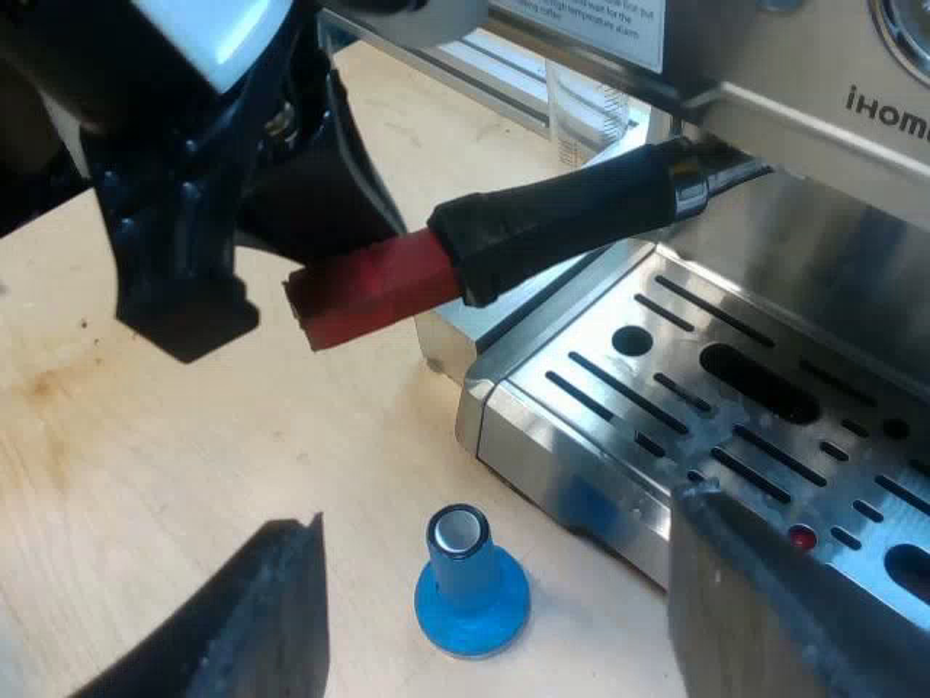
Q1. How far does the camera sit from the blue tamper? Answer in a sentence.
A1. The camera is separated from the blue tamper by 35.7 centimetres.

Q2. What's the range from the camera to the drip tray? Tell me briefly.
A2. The scene depth at the drip tray is 39.3 centimetres.

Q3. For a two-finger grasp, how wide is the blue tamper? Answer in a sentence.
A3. To grasp the blue tamper, the gripper must open about 4.7 centimetres.

